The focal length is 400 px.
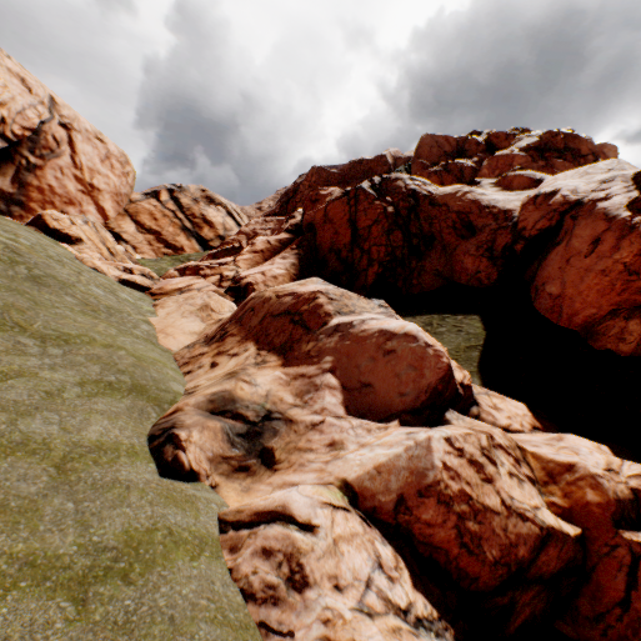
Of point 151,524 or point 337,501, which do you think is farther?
point 337,501

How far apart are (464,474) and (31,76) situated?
5506 cm

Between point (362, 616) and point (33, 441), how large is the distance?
7.73 metres

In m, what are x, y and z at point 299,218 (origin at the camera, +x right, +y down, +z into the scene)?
(-2.42, -11.59, 44.04)

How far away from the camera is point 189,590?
23.1 ft

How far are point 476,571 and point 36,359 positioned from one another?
13285 mm

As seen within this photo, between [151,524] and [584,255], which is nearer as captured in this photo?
[151,524]

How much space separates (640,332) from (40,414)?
2408 centimetres

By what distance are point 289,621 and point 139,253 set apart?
1904 inches

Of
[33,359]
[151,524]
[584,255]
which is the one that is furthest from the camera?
[584,255]

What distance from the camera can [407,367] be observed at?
13.1 meters

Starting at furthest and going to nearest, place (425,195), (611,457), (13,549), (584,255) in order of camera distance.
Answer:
(425,195)
(584,255)
(611,457)
(13,549)

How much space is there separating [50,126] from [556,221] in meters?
49.0

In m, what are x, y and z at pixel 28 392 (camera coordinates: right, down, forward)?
(-7.68, 1.87, 10.32)

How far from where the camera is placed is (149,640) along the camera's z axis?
20.3 feet

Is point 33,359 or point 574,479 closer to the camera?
point 33,359

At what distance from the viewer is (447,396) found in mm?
13536

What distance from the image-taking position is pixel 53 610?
6.09m

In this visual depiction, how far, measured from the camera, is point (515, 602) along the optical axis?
10308 mm

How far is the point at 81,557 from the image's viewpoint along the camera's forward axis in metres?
6.93

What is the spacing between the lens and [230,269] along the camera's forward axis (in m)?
35.6

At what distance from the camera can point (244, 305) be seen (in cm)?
1948

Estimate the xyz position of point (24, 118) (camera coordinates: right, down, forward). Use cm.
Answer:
(-2879, -1973, 3656)
